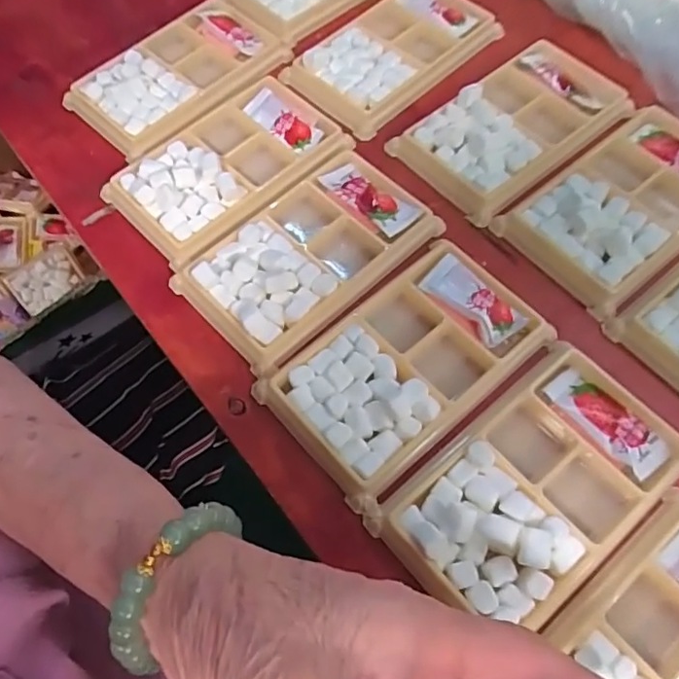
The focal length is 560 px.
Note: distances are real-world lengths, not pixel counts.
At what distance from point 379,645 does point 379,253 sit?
0.202 m

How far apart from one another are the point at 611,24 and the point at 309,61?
19.6cm

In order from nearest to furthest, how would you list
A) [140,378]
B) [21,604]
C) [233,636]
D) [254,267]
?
[233,636], [21,604], [254,267], [140,378]

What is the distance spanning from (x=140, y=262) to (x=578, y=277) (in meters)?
0.240

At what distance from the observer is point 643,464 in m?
0.261

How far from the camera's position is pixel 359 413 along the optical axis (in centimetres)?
26.5

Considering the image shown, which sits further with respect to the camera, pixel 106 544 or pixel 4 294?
pixel 4 294

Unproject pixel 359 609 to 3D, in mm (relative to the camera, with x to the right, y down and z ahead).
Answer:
(5, 76, 157)

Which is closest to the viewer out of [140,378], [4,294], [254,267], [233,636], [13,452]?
[233,636]

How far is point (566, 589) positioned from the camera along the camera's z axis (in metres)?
0.236

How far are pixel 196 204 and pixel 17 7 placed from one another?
0.243 meters

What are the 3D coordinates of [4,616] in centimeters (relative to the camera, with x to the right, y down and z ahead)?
(-13.7, 11.3, 21.3)

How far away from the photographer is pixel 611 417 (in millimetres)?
274

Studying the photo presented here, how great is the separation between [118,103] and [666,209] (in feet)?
1.082

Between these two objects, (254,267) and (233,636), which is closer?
(233,636)

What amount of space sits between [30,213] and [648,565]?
643mm

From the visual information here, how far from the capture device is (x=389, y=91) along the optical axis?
1.194ft

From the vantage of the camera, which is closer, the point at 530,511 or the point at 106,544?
the point at 106,544

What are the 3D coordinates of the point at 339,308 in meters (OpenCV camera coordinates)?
(-0.001, -0.016, 0.294)

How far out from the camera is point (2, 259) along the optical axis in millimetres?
592

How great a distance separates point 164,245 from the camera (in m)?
0.308

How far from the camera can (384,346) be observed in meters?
0.282

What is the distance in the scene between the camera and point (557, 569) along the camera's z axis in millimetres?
240
